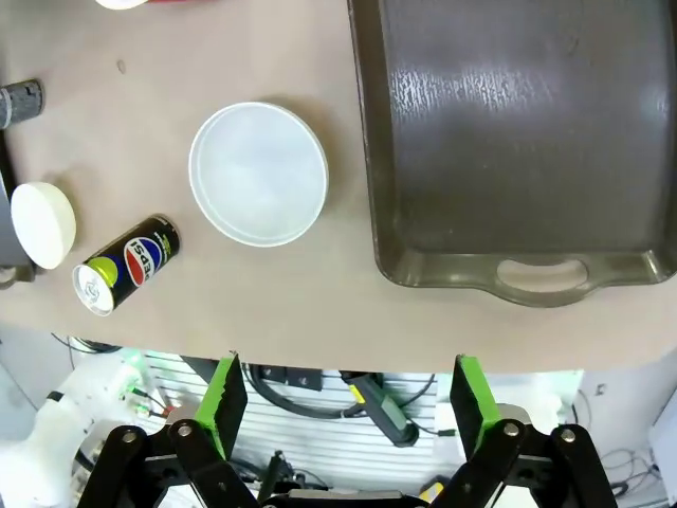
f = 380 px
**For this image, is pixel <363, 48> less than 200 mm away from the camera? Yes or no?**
no

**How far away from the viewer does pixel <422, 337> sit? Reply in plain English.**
It's 370 mm away.

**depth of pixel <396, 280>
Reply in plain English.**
Roughly 314 mm from the viewpoint.

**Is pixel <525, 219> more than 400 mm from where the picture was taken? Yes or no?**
no

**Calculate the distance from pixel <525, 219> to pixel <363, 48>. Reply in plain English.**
Roughly 184 mm.

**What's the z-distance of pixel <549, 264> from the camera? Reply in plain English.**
Somewhere near 299 mm.

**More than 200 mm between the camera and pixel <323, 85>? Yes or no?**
yes

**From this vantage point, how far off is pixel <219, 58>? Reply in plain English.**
Close to 282 mm.

